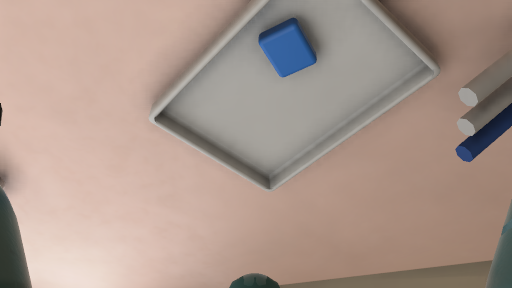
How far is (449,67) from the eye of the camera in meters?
0.580

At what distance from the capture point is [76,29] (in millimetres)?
550

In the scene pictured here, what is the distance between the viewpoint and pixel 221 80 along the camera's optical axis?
591 millimetres

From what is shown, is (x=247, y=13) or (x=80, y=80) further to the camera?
(x=80, y=80)

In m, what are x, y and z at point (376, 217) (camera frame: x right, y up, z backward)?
(0.203, -0.124, -0.790)

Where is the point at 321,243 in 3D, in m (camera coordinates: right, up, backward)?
(0.118, -0.179, -0.844)

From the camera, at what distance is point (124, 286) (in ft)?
3.148

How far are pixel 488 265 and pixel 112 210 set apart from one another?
2.431 feet

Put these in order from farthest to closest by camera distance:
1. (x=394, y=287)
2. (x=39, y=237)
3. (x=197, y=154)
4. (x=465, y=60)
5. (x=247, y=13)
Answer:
(x=394, y=287), (x=39, y=237), (x=197, y=154), (x=465, y=60), (x=247, y=13)

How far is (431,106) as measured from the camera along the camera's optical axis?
62.3 cm

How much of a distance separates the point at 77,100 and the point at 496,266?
0.625 meters

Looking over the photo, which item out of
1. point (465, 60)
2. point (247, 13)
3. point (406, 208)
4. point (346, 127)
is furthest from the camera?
point (406, 208)

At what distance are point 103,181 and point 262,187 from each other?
25.2 centimetres

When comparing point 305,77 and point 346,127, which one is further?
point 346,127

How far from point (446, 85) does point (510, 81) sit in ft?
0.346

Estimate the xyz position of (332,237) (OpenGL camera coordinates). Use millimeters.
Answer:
(135, -166, -831)

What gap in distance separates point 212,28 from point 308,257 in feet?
1.643

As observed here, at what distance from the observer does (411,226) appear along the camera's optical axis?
2.644ft

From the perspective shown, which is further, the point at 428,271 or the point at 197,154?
the point at 428,271

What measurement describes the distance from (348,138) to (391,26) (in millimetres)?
170

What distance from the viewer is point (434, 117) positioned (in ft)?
2.086

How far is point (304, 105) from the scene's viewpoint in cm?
61.7

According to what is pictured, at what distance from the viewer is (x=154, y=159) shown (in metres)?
0.700
